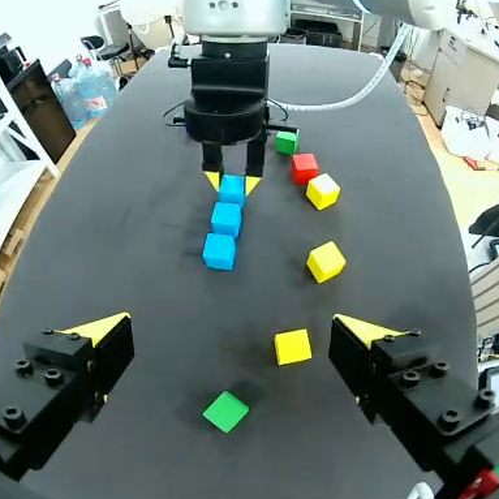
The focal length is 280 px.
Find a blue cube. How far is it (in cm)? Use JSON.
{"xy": [219, 252], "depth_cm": 30.3}
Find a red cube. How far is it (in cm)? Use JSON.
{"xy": [305, 170], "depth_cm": 35.7}
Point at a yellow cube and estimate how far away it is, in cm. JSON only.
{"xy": [291, 343], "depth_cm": 23.9}
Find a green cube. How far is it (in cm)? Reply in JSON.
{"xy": [227, 408], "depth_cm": 21.0}
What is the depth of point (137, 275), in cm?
32.5
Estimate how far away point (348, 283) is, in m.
0.293
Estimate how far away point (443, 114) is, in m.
1.433
